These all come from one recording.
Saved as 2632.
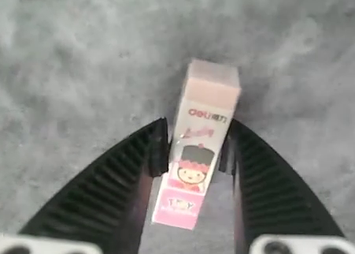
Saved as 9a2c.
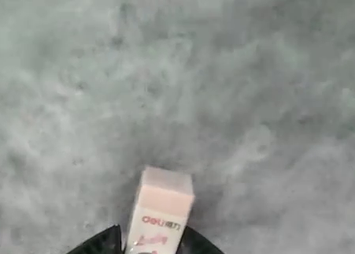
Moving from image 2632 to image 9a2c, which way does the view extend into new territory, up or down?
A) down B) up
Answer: B
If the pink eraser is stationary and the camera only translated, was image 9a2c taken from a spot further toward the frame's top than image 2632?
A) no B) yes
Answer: B
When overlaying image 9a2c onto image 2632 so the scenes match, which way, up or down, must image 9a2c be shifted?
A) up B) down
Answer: A
